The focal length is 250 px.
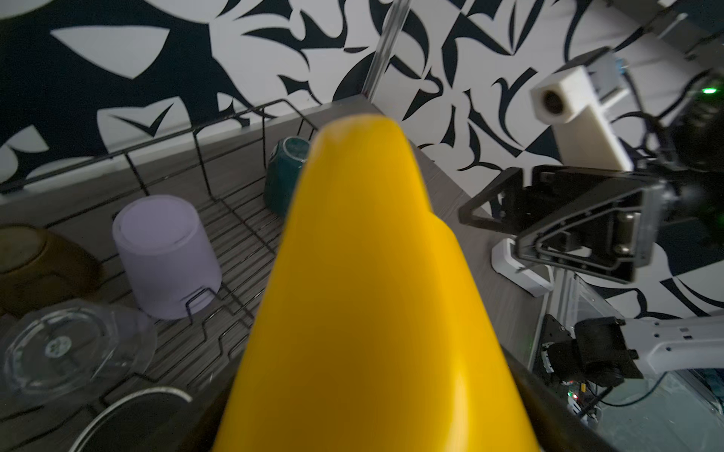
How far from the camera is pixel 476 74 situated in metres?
0.650

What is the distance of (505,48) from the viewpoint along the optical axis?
59.1cm

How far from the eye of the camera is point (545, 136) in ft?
2.025

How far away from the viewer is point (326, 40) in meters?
0.591

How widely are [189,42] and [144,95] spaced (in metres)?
0.104

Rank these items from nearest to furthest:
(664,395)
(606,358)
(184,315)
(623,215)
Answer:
1. (623,215)
2. (184,315)
3. (606,358)
4. (664,395)

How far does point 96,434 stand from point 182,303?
0.120 meters

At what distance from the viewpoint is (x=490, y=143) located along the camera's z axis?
2.297 feet

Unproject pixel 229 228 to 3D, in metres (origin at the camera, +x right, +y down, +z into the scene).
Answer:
(-0.231, 0.019, 0.410)

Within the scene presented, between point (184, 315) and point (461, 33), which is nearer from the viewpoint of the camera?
point (184, 315)

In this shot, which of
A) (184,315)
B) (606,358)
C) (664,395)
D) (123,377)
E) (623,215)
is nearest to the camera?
(623,215)

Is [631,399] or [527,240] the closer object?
[527,240]

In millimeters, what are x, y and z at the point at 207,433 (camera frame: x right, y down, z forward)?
(-40, 50, 62)

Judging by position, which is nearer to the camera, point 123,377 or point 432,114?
point 123,377

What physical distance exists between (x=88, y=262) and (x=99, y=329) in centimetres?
11.1

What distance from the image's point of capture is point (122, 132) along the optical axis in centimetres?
40.3

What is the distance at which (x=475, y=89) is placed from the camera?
26.22 inches

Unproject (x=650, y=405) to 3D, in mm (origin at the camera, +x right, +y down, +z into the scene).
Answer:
(601, 385, 543)

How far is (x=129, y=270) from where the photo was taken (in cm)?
23.4

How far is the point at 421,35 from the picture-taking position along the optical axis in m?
0.690

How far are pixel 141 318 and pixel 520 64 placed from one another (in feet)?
2.608

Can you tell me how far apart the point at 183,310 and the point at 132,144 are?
31.4 cm

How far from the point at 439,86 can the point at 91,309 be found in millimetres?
784
